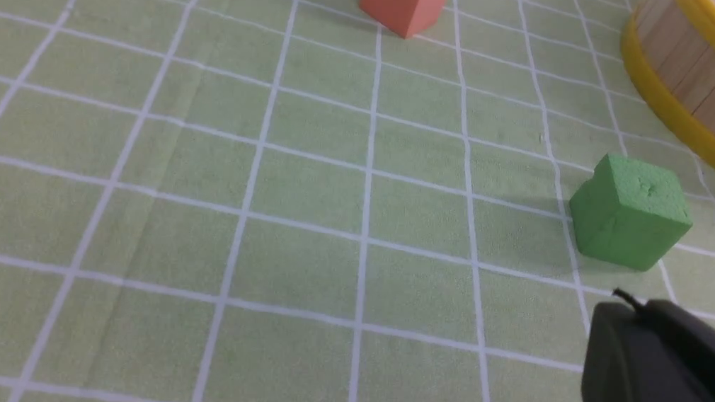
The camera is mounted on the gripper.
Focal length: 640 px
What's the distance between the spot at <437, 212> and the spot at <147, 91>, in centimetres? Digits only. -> 13
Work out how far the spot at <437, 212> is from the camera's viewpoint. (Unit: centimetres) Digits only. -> 27
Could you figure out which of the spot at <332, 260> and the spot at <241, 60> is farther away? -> spot at <241, 60>
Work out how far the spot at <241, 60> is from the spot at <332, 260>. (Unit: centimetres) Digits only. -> 11
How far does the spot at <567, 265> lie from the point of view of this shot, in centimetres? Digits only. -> 27
